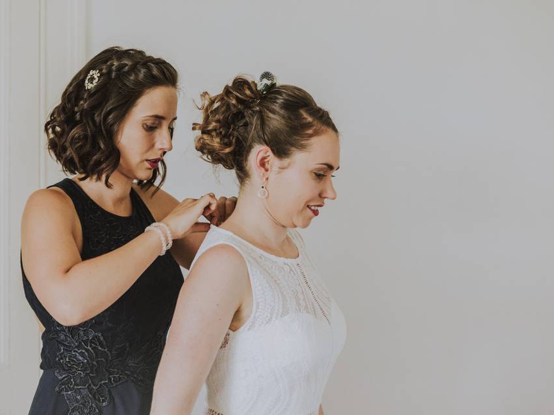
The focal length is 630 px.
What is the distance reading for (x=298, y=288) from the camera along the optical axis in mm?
1403

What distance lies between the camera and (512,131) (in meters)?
2.59

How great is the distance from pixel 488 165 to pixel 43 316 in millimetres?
1824

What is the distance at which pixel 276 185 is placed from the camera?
1395 millimetres

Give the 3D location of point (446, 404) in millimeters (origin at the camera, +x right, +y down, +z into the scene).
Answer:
(692, 804, 2577)

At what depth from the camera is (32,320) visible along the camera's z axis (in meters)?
2.19

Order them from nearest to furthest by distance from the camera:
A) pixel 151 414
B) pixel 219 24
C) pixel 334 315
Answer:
1. pixel 151 414
2. pixel 334 315
3. pixel 219 24

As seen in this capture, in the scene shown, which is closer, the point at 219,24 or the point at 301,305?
the point at 301,305

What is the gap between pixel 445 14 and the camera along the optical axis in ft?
8.37

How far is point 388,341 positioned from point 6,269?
1458mm

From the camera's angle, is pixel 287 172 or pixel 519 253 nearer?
pixel 287 172

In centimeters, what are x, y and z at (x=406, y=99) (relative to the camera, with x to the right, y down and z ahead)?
(52, -43, 253)

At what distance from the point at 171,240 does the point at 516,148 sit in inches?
66.7

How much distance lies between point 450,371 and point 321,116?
1.57m

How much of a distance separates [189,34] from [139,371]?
1.32 metres

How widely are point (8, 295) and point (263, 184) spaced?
3.92 feet

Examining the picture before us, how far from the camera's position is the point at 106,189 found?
1596 millimetres

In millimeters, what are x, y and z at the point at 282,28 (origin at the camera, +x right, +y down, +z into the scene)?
(20, -697, 2461)

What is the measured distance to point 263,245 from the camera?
1428 millimetres

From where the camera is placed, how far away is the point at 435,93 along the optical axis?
8.35 ft

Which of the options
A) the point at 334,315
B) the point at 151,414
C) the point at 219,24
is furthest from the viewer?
the point at 219,24

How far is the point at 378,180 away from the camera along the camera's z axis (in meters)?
2.52

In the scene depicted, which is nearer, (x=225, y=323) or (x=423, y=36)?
(x=225, y=323)
